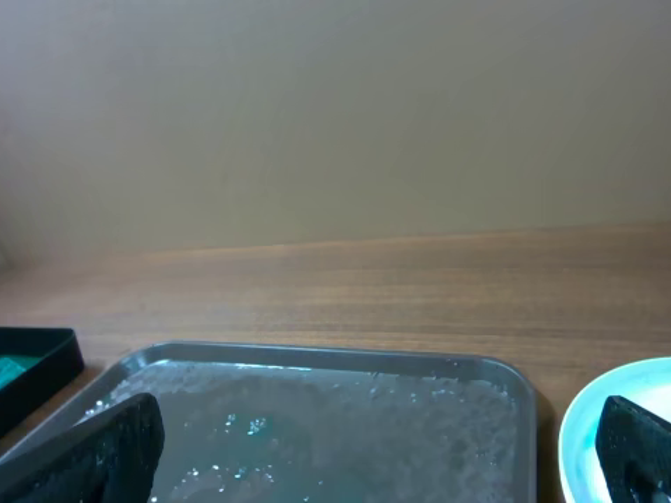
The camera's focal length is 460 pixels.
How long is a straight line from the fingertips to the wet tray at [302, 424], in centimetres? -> 28.3 centimetres.
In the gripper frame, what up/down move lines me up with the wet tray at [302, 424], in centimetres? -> 19.8 centimetres down.
